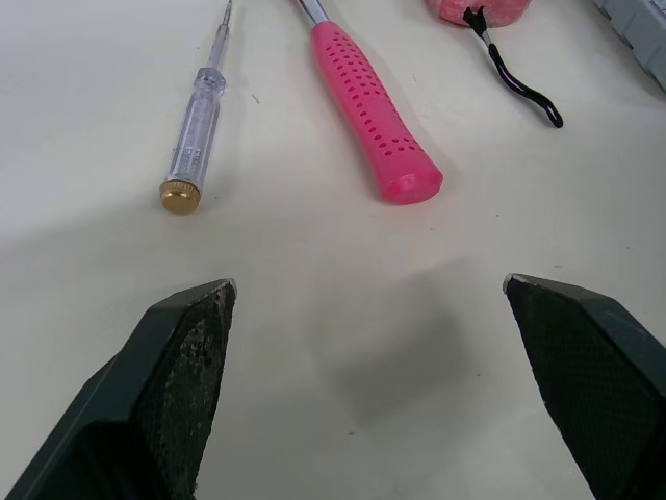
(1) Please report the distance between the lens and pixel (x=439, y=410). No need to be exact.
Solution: 11 cm.
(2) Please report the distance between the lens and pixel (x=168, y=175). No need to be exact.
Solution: 13 cm.
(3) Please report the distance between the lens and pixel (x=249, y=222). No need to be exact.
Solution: 13 cm.
